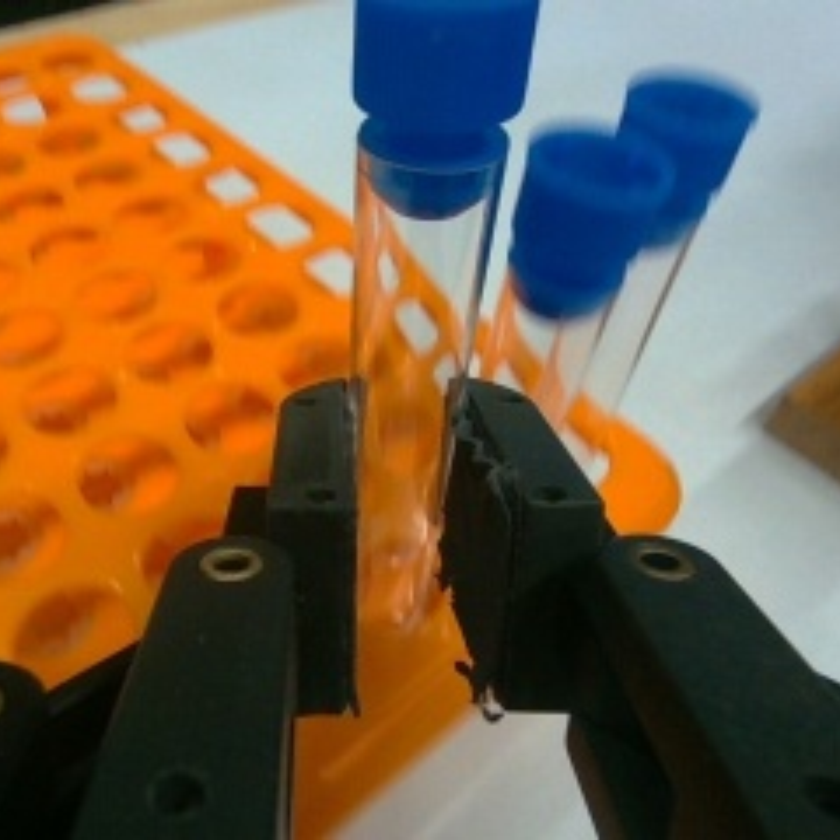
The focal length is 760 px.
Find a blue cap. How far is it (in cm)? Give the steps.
Pixel: (600, 173)
Edge pixels: (566, 318), (608, 134)
Size in the image = sqrt((608 - 566)^2 + (318 - 134)^2) = 189 px
Physical size ≈ 2.2 cm
Depth = focal length * physical size / size in the image = 760 * 2.2 / 189 = 8.8 cm
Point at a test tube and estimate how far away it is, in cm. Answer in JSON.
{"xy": [439, 50], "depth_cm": 5.9}
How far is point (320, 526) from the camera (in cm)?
7.6
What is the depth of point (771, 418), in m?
0.213
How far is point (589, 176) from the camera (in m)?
0.085
